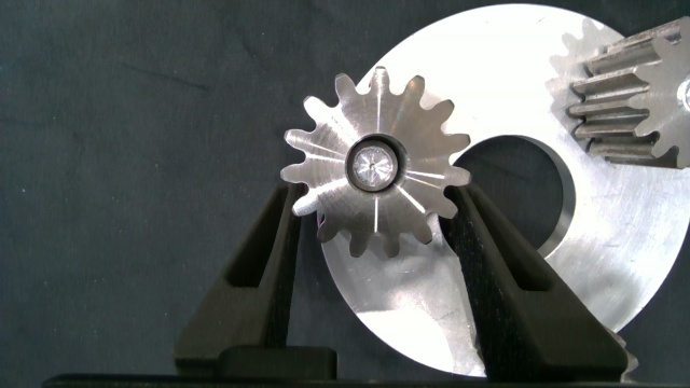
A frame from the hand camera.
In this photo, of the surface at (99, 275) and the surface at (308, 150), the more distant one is the surface at (99, 275).
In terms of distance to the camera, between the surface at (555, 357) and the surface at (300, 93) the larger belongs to the surface at (300, 93).
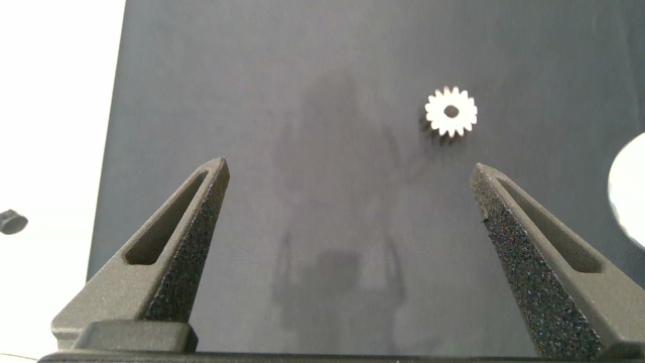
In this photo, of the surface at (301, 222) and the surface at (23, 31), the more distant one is the surface at (23, 31).
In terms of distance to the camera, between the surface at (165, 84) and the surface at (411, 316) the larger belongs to the surface at (165, 84).
